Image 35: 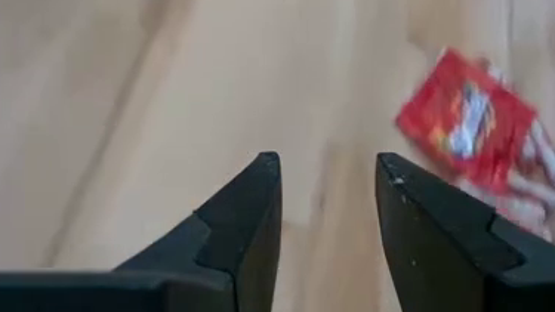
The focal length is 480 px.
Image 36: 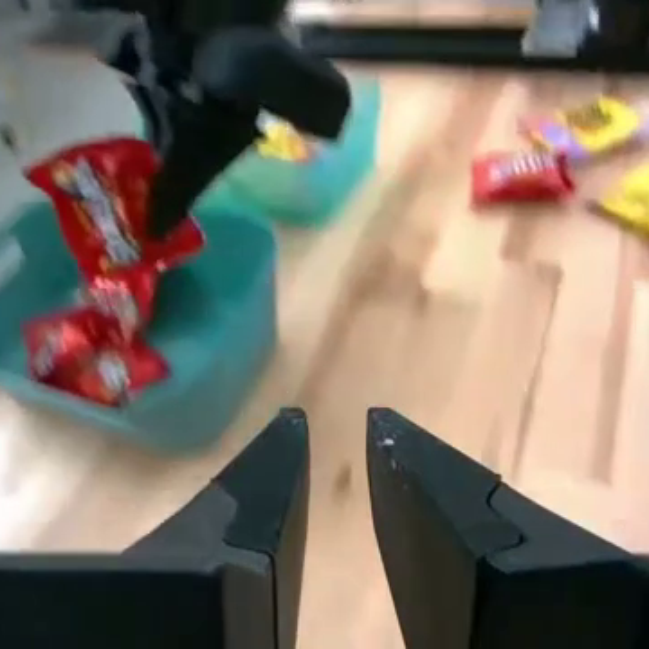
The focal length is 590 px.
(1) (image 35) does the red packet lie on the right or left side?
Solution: Right.
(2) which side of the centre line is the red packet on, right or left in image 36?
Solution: Right.
